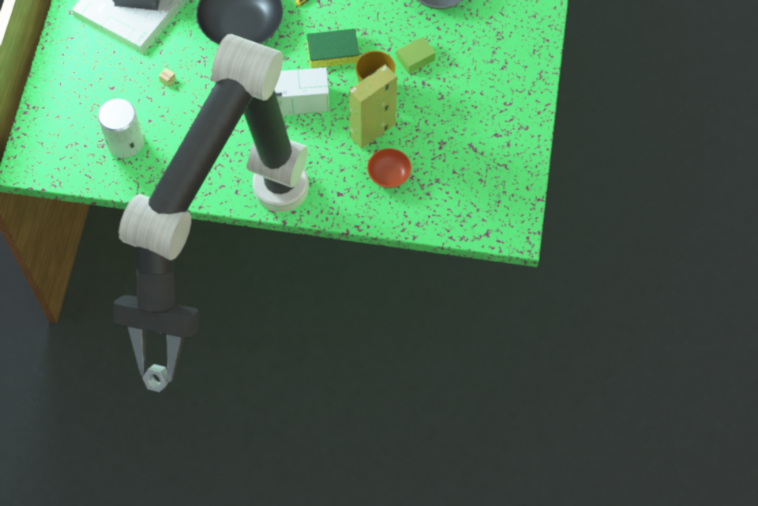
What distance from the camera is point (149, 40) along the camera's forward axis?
282.9cm

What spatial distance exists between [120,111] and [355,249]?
2.975 feet

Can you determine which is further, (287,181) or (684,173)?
(684,173)

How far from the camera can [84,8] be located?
9.335ft

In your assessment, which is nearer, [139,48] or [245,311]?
[139,48]

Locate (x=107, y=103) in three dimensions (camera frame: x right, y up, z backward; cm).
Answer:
(-52.4, 28.7, -265.1)

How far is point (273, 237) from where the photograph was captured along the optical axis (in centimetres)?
340.4

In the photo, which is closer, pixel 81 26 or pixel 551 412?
pixel 81 26

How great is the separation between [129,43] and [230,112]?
72.0cm

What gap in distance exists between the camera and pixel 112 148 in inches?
106.07

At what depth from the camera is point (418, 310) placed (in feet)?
10.895

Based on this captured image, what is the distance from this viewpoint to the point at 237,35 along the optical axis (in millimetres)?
2851

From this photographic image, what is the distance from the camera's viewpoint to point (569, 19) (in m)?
3.697

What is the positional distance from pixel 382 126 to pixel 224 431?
88.6 cm

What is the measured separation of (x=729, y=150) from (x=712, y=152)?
0.043m

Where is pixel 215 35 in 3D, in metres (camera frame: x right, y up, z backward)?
(-0.339, 0.450, -2.839)

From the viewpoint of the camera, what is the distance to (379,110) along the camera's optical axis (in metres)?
2.662
